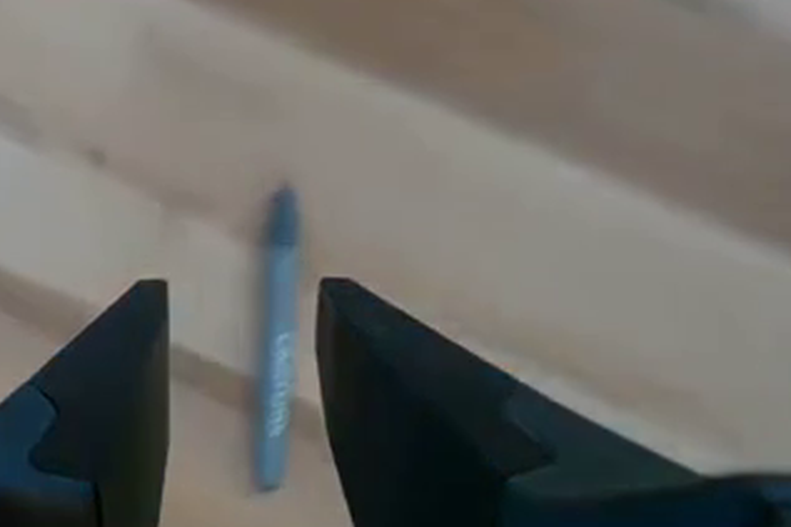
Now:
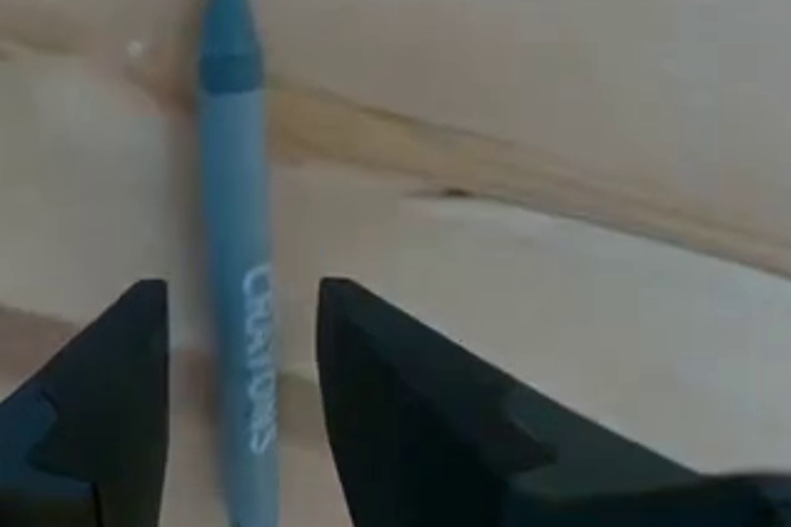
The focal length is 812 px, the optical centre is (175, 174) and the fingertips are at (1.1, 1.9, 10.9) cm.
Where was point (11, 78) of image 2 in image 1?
[171, 219]
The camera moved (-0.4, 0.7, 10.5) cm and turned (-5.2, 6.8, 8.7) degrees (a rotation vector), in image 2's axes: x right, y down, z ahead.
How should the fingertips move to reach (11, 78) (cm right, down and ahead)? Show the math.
In image 1: (171, 219)
Lens distortion: small
Without the rotation = (171, 219) rotated by (5.2, -6.8, -8.7) degrees = (76, 153)
Parallax in y = 153 − 78 = 75 px
Pixels from centre = 153 − 174 = -21 px
Depth = (focal length × move down − pixels from centre × move ahead) / parallax = (812 × 0.7 − (-21) × 10.5) / 75 = (568.4 − (-220.5)) / 75 = 788.9 / 75 = 10.5 cm
Right of the camera = (x − centre x) × depth / focal length = (11 − 175) × 10.5 / 812 = -2.1 cm
Down from the camera = (y − centre y) × depth / focal length = (78 − 174) × 10.5 / 812 = -1.2 cm
From the fingertips = (right, down, depth) − fingertips = (-2.1, -1.2, 10.5) − (1.1, 1.9, 10.9) = (-3.2, -3.1, -0.4) cm
Between the fingers? no
